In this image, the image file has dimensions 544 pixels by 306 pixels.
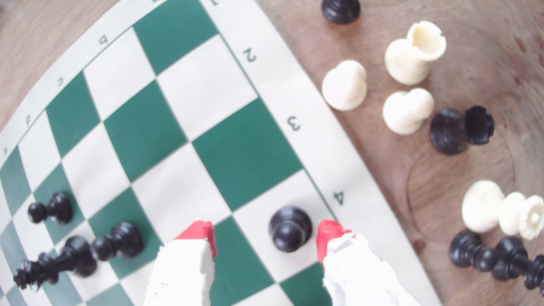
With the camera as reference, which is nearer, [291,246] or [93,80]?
[291,246]

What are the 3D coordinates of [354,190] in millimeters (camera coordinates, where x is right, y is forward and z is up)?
(29, 147, -13)

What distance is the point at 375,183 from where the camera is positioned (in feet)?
0.48

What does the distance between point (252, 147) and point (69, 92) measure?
114 millimetres

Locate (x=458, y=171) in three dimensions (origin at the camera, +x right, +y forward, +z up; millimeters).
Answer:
(80, 145, -5)

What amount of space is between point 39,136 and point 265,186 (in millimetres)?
143

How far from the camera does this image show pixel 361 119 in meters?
0.15

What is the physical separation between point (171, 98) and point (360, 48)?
90 millimetres

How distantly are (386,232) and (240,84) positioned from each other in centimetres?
9.1

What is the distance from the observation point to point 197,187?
152mm

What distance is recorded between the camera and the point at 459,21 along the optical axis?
0.480 feet

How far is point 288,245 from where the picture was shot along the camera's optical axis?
121 mm

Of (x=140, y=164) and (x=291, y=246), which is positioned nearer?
(x=291, y=246)

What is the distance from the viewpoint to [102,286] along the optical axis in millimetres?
155

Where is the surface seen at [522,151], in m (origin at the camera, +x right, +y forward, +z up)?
(0.123, 0.142, 0.005)

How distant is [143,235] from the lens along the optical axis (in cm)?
15.3

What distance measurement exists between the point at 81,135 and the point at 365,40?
5.98 inches

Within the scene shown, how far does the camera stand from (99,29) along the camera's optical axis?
159 mm

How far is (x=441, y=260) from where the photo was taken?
0.14m

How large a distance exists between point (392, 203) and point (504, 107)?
8.0cm

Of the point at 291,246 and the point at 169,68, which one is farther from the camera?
the point at 169,68
